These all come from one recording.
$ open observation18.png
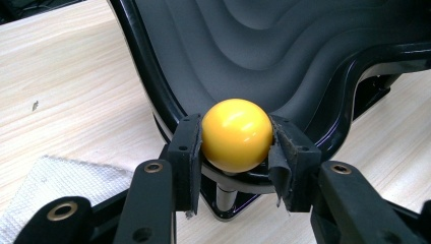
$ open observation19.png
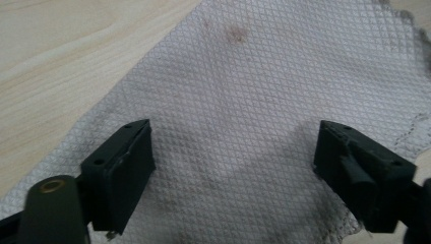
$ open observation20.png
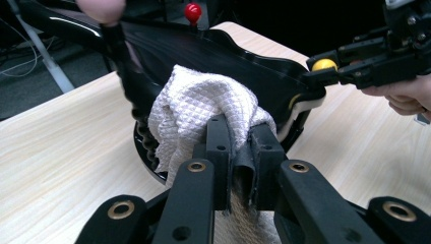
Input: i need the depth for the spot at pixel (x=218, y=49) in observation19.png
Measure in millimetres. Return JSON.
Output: {"result_mm": 113}
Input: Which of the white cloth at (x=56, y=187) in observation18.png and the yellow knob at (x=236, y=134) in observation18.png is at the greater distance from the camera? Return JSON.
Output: {"result": "white cloth"}
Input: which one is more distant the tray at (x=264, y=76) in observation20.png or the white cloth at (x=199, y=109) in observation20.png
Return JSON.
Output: {"result": "tray"}
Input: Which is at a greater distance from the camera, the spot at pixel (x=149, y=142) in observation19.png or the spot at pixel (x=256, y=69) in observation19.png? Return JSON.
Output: {"result": "spot at pixel (x=256, y=69) in observation19.png"}
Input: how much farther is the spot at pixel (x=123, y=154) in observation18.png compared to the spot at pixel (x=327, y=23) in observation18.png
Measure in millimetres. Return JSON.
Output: {"result_mm": 63}
